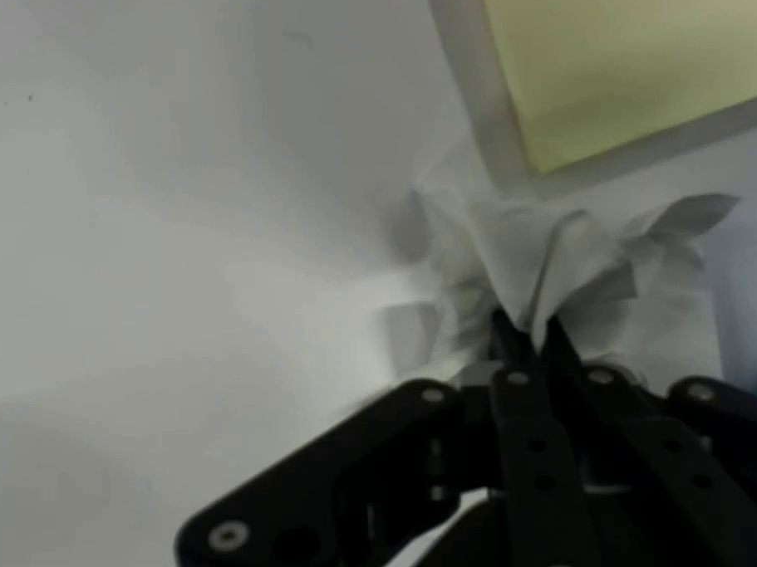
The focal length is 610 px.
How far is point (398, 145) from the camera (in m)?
0.155
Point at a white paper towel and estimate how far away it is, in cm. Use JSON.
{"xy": [527, 254], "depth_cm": 15.2}
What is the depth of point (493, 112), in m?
0.153
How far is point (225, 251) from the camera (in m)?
0.163
